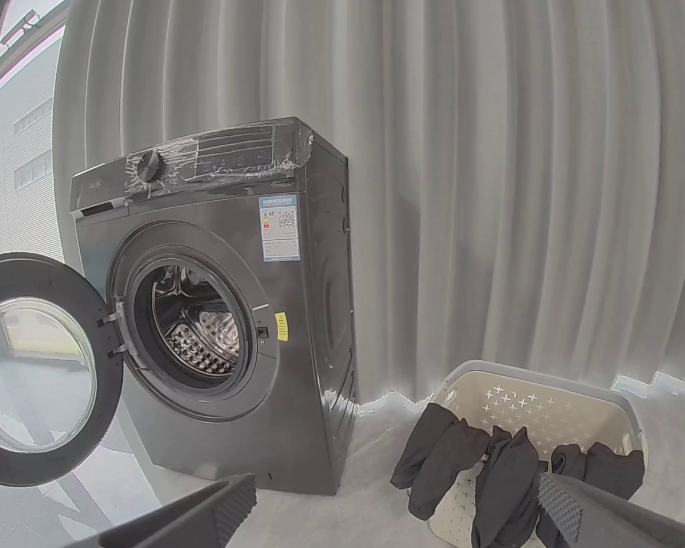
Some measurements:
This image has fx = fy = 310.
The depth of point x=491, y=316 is 90.3cm.
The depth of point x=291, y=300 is 55.0cm.
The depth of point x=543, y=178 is 81.5cm.
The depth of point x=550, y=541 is 28.8cm.
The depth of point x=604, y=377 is 88.4cm.
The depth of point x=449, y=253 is 96.0cm.
